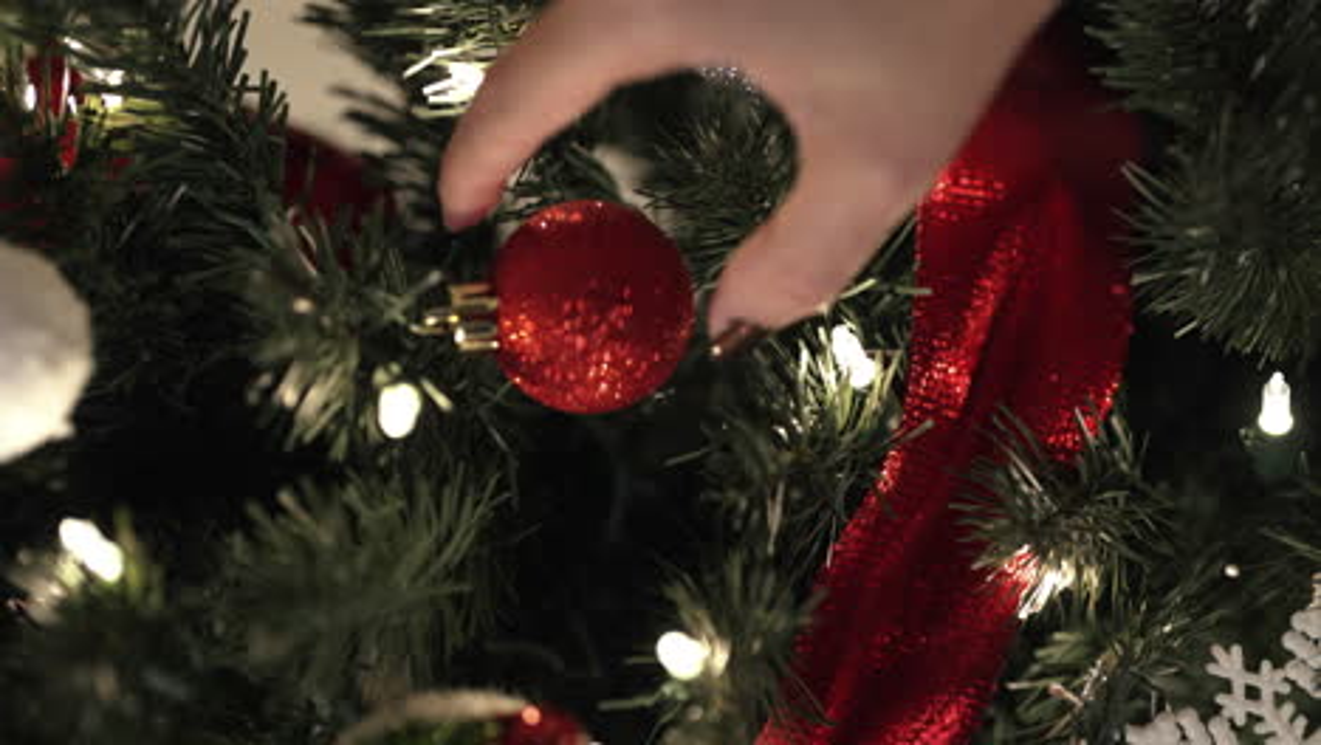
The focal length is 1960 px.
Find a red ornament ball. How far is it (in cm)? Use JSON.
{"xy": [591, 306], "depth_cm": 51.5}
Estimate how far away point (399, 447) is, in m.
0.57
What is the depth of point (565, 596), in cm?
66.5
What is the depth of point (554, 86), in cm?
51.2
